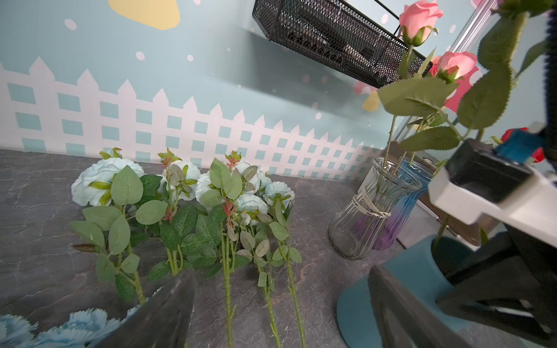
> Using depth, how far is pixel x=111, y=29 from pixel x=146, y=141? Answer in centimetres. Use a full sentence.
The vector from pixel x=111, y=29 to pixel x=146, y=141 has a length of 20.9 centimetres.
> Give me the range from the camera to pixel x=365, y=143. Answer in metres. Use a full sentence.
From the lens, pixel x=365, y=143 is about 0.766 metres away.
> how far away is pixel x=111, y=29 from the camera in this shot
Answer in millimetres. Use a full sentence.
The distance from the camera to pixel x=111, y=29 is 346 millimetres.
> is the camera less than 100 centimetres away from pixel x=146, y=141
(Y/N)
Y
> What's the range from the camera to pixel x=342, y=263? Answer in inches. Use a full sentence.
The z-distance from the camera to pixel x=342, y=263 is 17.4 inches.
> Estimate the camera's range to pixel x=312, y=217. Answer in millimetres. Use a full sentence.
Along the camera's viewing axis, pixel x=312, y=217 is 527 millimetres out.
